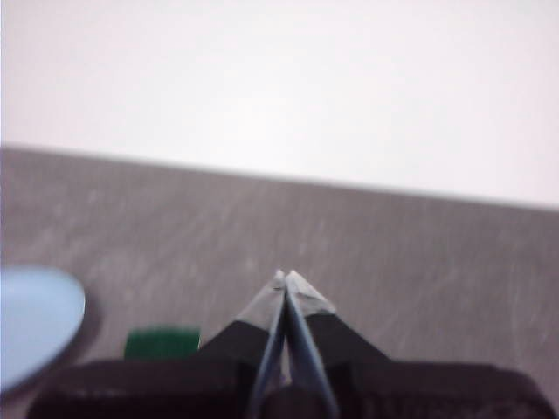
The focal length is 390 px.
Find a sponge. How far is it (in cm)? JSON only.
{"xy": [163, 341], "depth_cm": 36.5}
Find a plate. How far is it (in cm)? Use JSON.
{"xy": [35, 319], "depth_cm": 42.4}
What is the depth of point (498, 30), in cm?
64.4
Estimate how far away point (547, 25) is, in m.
0.627
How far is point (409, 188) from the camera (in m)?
0.782
